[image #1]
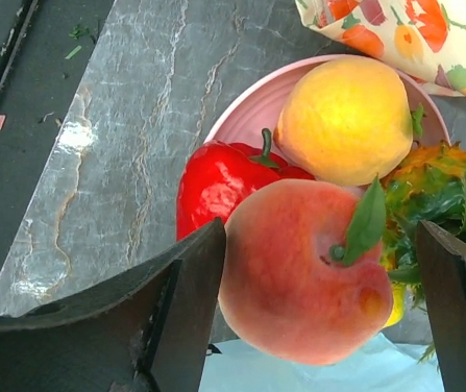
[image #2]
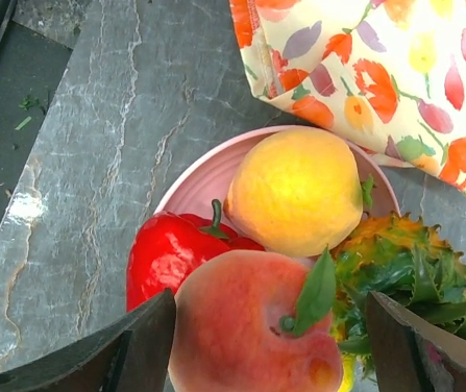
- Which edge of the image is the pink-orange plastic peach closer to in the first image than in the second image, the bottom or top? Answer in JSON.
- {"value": "top"}
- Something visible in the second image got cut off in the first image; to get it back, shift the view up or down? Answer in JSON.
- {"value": "up"}
